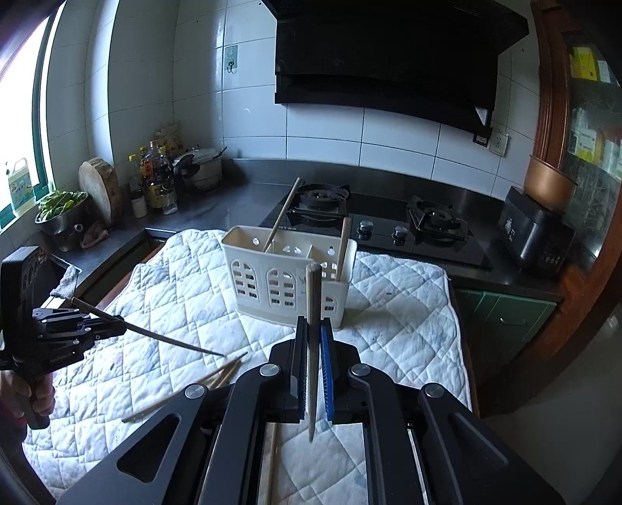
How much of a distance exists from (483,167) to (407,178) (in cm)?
38.4

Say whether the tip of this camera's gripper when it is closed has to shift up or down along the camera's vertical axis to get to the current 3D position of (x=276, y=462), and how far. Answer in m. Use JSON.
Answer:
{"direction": "down", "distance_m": 0.201}

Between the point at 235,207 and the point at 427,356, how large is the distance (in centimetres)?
77.2

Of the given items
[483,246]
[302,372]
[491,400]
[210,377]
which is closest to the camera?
[302,372]

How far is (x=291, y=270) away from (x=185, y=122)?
1.177 m

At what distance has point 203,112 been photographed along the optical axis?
0.934 m

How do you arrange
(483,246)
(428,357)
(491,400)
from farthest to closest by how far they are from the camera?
1. (491,400)
2. (483,246)
3. (428,357)

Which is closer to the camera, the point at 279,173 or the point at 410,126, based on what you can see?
the point at 410,126

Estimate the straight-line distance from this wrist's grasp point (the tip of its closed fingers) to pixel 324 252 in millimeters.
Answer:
246

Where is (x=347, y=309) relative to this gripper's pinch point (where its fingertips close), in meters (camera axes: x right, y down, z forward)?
(0.067, 0.046, 0.299)

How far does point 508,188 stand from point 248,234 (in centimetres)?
116.7

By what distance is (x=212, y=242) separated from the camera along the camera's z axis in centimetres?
59.3

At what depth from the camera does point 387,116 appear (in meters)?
0.805

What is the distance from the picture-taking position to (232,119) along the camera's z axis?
3.081ft

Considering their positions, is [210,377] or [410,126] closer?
[210,377]

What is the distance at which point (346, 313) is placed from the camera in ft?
1.379

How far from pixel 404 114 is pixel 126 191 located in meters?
1.206

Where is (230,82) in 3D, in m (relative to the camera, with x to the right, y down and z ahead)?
(-0.366, -0.843, 0.825)

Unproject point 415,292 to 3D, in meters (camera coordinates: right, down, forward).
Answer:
(0.222, 0.059, 0.467)

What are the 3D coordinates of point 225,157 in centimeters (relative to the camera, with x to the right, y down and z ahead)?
(-41.9, -53.3, 105.8)

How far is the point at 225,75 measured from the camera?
0.804 m

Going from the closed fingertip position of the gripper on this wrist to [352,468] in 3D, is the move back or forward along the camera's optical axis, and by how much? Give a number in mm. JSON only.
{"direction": "forward", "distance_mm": 78}

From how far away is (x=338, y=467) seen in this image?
20.9 centimetres

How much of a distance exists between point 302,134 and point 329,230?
51.8 cm

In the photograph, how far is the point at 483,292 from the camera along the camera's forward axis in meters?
0.563

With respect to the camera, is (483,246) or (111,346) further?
(483,246)

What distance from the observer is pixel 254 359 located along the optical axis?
0.336 meters
